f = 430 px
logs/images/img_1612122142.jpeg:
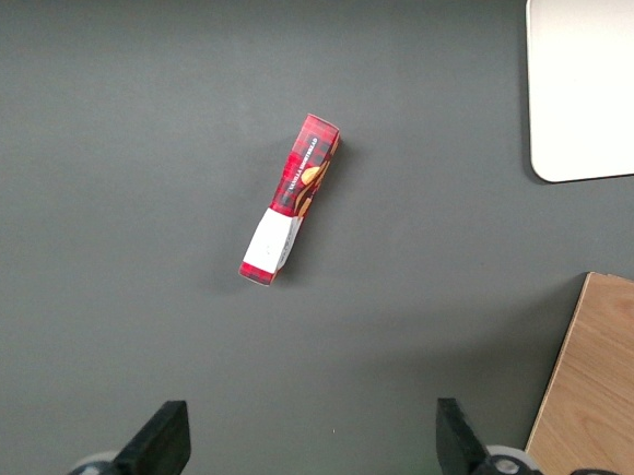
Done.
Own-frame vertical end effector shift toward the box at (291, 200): up
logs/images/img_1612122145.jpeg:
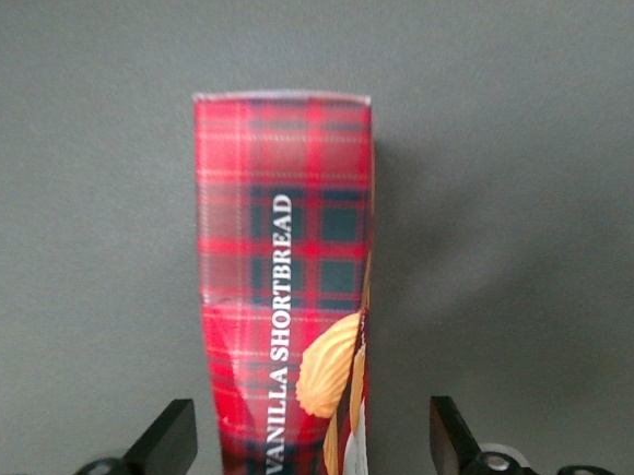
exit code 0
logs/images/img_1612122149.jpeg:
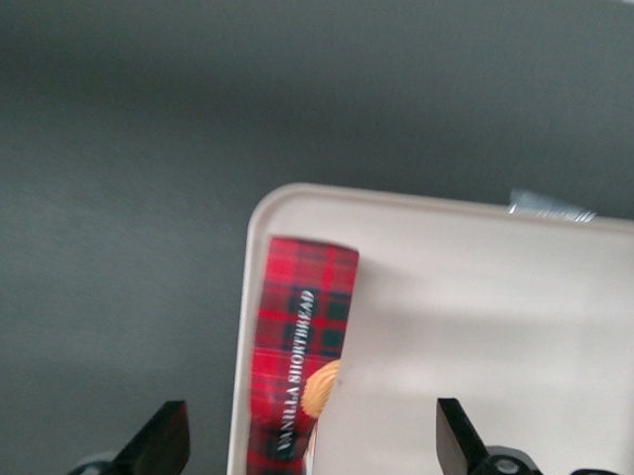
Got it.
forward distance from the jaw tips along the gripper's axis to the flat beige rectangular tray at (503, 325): 128 millimetres
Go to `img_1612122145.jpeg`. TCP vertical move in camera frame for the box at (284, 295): up
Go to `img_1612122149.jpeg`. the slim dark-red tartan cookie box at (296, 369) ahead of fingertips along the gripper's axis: 17 millimetres
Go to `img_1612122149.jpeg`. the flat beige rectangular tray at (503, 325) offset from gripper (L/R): right 125 millimetres
